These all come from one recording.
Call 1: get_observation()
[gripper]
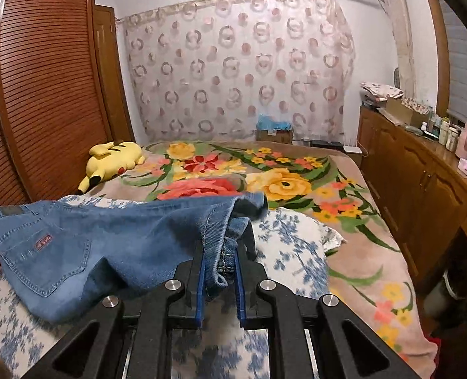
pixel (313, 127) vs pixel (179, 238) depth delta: 165.9 cm
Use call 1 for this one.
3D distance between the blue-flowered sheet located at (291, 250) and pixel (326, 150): 115.7 cm
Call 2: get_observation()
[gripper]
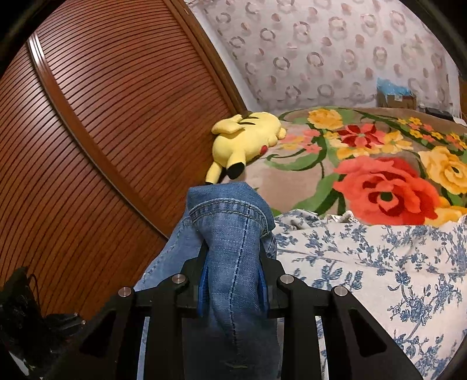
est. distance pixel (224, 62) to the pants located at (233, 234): 196.7 cm
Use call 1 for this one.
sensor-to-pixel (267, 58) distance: 156.1 cm
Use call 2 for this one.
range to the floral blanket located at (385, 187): 40.2 cm
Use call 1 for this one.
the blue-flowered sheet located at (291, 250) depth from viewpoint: 29.4 cm
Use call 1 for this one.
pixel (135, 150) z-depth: 114.2 cm
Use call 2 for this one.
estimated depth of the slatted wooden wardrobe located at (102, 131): 42.8 cm
